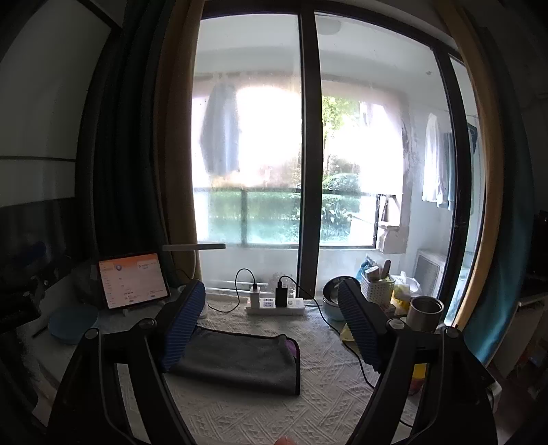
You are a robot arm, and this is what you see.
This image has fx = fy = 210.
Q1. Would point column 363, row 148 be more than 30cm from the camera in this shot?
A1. yep

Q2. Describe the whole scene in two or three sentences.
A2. A light, patterned table surface sits in front of tall dark-framed windows, with a lit screen on the left, a dark folded cloth in the middle, and containers and utensils on the right. A white power strip with plugs in it is near the window, and curtains hang on both sides. Two black gripper fingers come in from the bottom, and greenery and hanging clothes show through the glass.

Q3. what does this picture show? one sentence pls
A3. A gripper's view of a cluttered table by a bright window, with a folded dark cloth in the middle.

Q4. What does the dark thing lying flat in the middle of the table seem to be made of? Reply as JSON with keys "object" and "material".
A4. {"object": "dark grey folded item", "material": "fabric"}

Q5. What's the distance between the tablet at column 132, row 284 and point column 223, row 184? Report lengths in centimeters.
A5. Straight line: 50.2cm.

